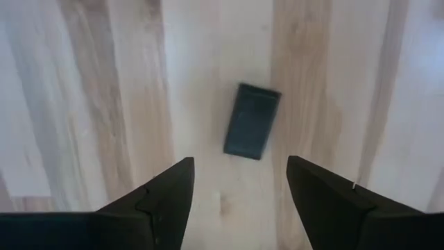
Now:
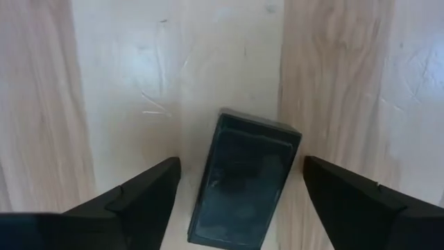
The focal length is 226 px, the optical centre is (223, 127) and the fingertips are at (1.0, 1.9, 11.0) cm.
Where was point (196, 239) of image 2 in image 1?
[228, 151]
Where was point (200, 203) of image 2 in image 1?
[230, 131]
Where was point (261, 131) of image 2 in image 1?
[260, 91]
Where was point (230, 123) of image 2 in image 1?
[245, 87]
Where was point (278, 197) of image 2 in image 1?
[270, 127]
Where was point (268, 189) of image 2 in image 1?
[265, 121]
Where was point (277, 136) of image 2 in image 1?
[268, 93]
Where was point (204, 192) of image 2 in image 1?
[232, 124]
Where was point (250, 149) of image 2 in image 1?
[255, 100]
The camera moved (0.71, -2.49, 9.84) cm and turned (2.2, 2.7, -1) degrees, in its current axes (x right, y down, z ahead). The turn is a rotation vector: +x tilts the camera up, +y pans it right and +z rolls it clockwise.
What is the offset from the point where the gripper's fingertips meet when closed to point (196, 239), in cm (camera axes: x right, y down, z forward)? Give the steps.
Same point in image 1: (228, 151)
Lens distortion: small
Corrected for the turn = (228, 151) rotated by (-2.2, -2.7, 1) degrees = (217, 160)
Disparity in y = 160 − 239 = -79 px
Pixels from centre = 160 − 127 = 33 px
Depth = (focal length × move down − pixels from centre × move ahead) ÷ disparity = (226 × (-2.49) − 33 × 9.84) ÷ (-79) = (-562.74 − 324.72) ÷ (-79) = -887.46 ÷ (-79) = 11.2 cm
Right of the camera = (x − centre x) × depth ÷ focal length = (196 − 223) × 11.2 ÷ 226 = -1.3 cm
Down from the camera = (y − centre y) × depth ÷ focal length = (239 − 127) × 11.2 ÷ 226 = 5.6 cm
Offset = (right, down, depth) − fingertips = (-1.3, 5.6, 11.2) − (1.0, 1.9, 11.0) = (-2.3, 3.7, 0.2) cm
Would closing now pinch that exact spot? no
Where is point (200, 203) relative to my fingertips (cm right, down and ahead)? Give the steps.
Same point in image 1: (230, 131)
Lens distortion: small
Corrected for the turn = (230, 131) rotated by (-2.2, -2.7, 1) degrees = (219, 140)
Disparity in y = 140 − 203 = -63 px
Pixels from centre = 140 − 127 = 13 px
Depth = (focal length × move down − pixels from centre × move ahead) ÷ disparity = (226 × (-2.49) − 13 × 9.84) ÷ (-63) = (-562.74 − 127.92) ÷ (-63) = -690.66 ÷ (-63) = 11.0 cm
Right of the camera = (x − centre x) × depth ÷ focal length = (200 − 223) × 11.0 ÷ 226 = -1.1 cm
Down from the camera = (y − centre y) × depth ÷ focal length = (203 − 127) × 11.0 ÷ 226 = 3.7 cm
Offset = (right, down, depth) − fingertips = (-1.1, 3.7, 11.0) − (1.0, 1.9, 11.0) = (-2.1, 1.8, 0.0) cm
Would closing now pinch that exact spot? maybe
